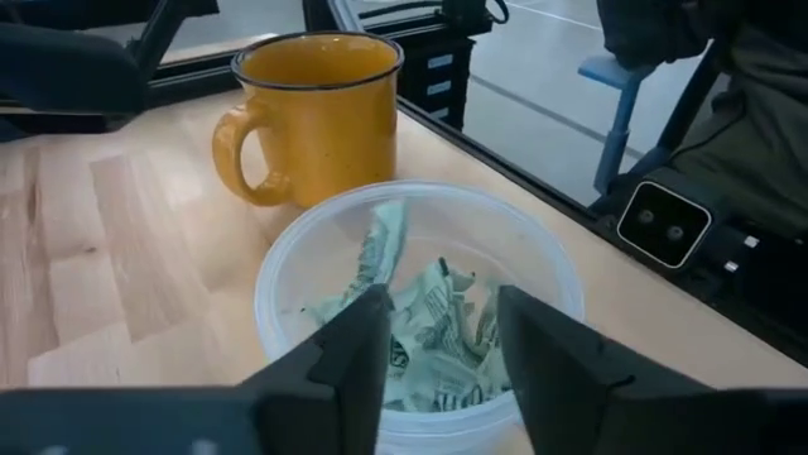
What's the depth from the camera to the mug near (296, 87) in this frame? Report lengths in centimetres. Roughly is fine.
23 centimeters.

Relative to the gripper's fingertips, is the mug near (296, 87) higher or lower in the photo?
Higher.

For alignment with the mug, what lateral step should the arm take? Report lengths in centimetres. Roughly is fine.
Left: 7 centimeters.

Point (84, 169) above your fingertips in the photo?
Yes.

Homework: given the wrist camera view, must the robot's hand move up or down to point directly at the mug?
Up.

